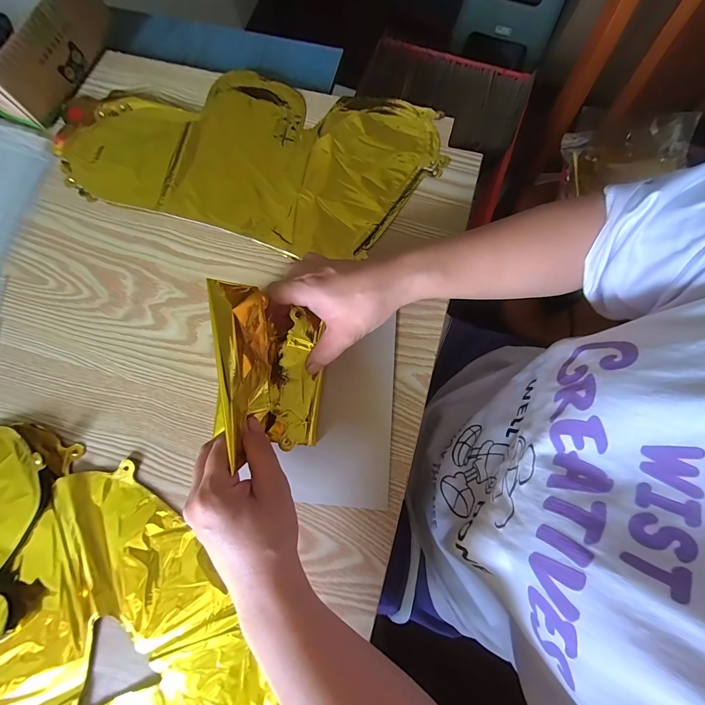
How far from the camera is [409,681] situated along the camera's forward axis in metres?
0.24

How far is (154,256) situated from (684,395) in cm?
46.4

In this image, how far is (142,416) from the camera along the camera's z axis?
1.092 ft

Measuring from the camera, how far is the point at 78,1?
39.7 centimetres

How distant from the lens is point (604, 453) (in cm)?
19.2

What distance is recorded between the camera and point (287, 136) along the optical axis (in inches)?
15.55

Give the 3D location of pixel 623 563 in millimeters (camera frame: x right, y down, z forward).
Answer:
(131, 102, 158)

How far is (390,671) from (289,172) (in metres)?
0.47

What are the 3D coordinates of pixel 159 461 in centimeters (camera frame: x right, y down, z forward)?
(-19.2, 10.8, 32.4)

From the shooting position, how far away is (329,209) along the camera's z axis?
14.38 inches

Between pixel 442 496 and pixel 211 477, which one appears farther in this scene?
pixel 442 496

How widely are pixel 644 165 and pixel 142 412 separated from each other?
100.9 cm

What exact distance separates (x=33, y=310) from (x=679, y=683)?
0.56 metres

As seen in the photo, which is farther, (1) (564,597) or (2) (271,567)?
(2) (271,567)

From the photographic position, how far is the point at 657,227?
0.763 feet

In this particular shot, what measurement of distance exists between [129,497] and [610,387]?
405 mm

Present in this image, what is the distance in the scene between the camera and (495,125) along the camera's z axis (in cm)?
79.4

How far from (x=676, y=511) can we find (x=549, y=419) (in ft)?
0.25

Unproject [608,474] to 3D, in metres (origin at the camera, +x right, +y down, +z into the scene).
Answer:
(0.148, 0.071, 0.188)

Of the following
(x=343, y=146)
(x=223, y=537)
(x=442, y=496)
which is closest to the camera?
(x=223, y=537)

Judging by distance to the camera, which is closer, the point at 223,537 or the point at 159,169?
the point at 223,537

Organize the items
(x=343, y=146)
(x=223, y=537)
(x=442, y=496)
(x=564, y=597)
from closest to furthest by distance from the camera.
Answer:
(x=564, y=597) < (x=223, y=537) < (x=442, y=496) < (x=343, y=146)

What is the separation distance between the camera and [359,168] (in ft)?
1.24
